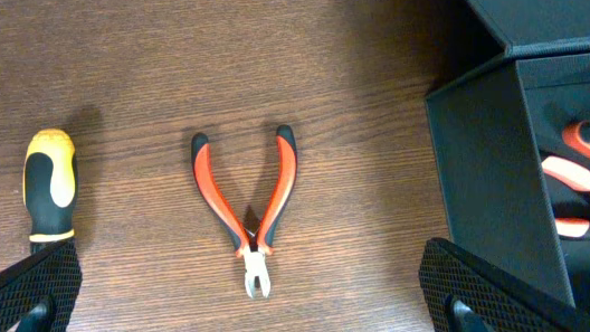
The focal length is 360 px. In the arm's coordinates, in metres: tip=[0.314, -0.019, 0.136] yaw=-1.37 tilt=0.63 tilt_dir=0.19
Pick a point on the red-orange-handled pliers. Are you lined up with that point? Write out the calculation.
Red-orange-handled pliers: at (253, 246)
Going straight down, the gripper lands at: (248, 220)
Gap right in the image ≈ 0.003 m
Gap up in the image ≈ -0.016 m
Image right, in the arm's axes = (cos(yaw), sin(yaw)) = (cos(-1.37), sin(-1.37)) = (0.199, -0.980)
Image up, in the arm's axes = (-sin(yaw), cos(yaw)) = (0.980, 0.199)
Move = gap right × image right + gap up × image up = 0.003 × (0.199, -0.980) + (-0.016) × (0.980, 0.199) = (-0.015, -0.006) m
New position = tip + move = (0.314, -0.019) + (-0.015, -0.006) = (0.299, -0.025) m
Length of the move = √((-0.015)² + (-0.006)²) = 0.016 m
Lined up (within 0.02 m)? 0.016 < 0.02, so yes
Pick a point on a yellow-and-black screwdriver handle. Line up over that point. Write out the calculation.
Yellow-and-black screwdriver handle: at (51, 166)
Going straight down, the gripper lands at: (248, 220)
Gap right in the image ≈ -0.116 m
Gap up in the image ≈ 0.032 m
Image right, in the arm's axes = (cos(yaw), sin(yaw)) = (cos(-1.37), sin(-1.37)) = (0.199, -0.980)
Image up, in the arm's axes = (-sin(yaw), cos(yaw)) = (0.980, 0.199)
Move = gap right × image right + gap up × image up = -0.116 × (0.199, -0.980) + 0.032 × (0.980, 0.199) = (0.008, 0.120) m
New position = tip + move = (0.314, -0.019) + (0.008, 0.120) = (0.322, 0.101) m
Length of the move = √(0.008² + 0.120²) = 0.120 m
Lined up already (within 0.02 m)? 0.120 ≥ 0.02, so no
